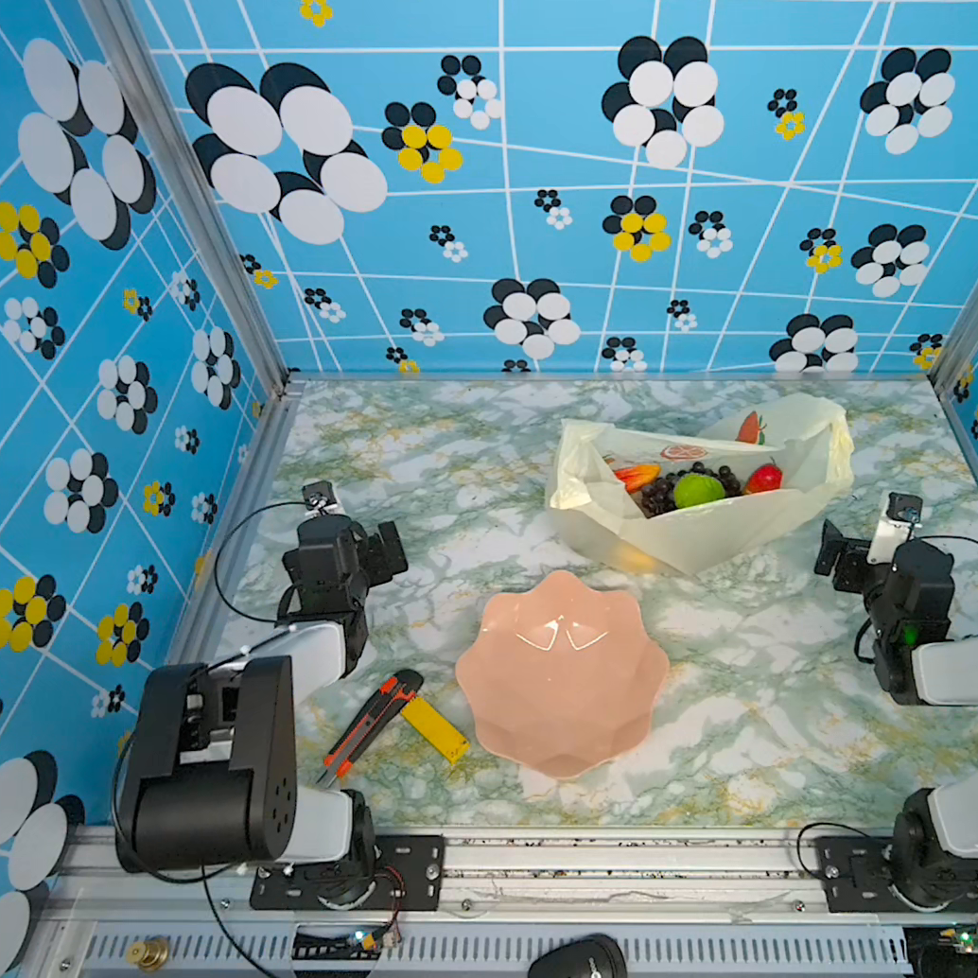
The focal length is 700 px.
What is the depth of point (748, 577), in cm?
98.5
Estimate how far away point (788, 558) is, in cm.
100.3
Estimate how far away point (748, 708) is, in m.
0.868
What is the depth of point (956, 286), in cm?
112.3
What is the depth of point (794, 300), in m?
1.147
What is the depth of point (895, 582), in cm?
74.9
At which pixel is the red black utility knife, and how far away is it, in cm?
(401, 687), 87.4 cm
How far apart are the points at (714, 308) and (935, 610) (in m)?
0.612
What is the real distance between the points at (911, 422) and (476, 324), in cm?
75.0
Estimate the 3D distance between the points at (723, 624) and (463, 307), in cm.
64.8
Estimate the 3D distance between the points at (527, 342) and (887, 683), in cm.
77.1
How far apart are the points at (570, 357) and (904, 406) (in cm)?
57.8
